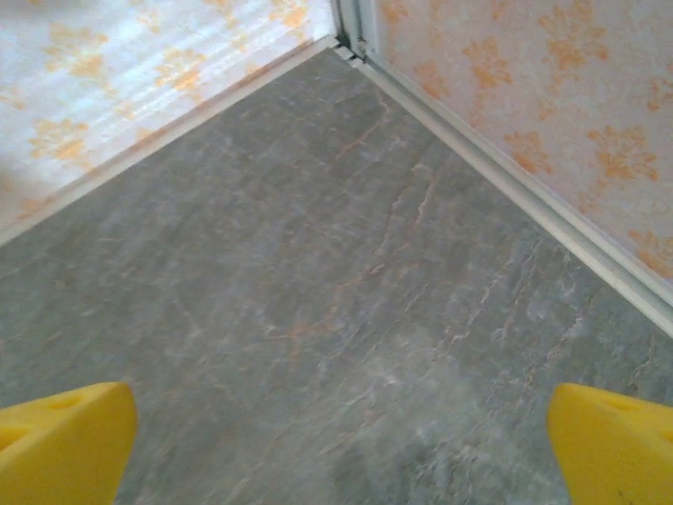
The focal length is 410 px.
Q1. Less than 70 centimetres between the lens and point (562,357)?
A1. Yep.

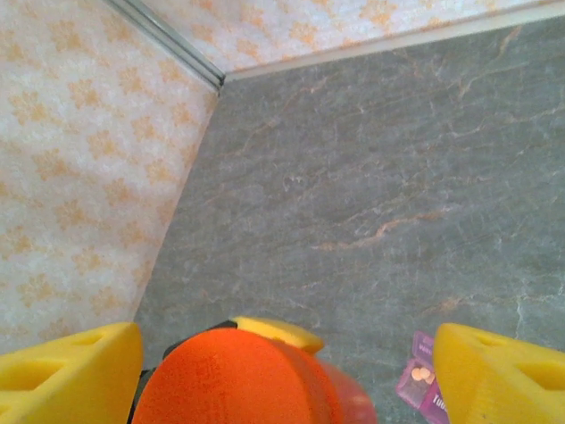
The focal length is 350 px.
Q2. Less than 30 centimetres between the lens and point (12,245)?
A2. Nope.

